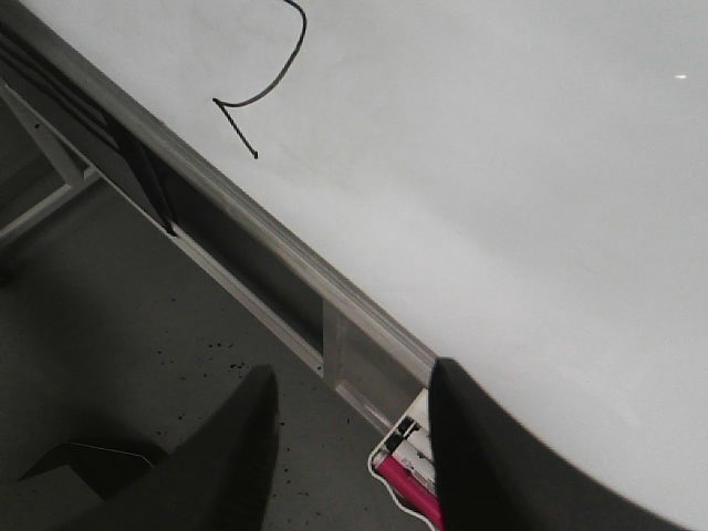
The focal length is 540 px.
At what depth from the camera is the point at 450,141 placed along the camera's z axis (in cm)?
24.9

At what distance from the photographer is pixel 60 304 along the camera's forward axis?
1175 millimetres

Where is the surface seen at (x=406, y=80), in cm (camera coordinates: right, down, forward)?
(2.2, -8.1, 25.2)

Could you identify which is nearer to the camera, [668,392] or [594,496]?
[594,496]

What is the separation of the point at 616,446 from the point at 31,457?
112.5cm

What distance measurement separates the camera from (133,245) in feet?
4.05

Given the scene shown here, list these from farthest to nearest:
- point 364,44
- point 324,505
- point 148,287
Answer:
1. point 148,287
2. point 324,505
3. point 364,44

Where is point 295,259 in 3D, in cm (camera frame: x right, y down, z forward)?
(-3.7, 0.3, 31.9)

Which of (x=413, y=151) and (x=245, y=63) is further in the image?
(x=245, y=63)

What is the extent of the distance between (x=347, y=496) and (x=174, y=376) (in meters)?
0.42

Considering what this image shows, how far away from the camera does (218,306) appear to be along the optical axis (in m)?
1.18

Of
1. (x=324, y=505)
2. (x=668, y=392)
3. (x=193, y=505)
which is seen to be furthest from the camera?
(x=324, y=505)

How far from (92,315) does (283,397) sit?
45.0 cm

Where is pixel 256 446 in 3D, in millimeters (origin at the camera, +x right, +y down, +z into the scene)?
(-16, 31, 87)

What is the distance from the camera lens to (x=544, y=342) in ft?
0.83

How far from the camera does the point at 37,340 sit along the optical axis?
1146mm

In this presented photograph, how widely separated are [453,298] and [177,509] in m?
0.22

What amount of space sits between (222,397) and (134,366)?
0.20 metres

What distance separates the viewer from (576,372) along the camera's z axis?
25.0cm

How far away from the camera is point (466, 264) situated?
0.26 meters

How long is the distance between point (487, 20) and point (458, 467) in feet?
0.62

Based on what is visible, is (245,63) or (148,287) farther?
(148,287)

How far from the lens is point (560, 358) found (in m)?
0.25
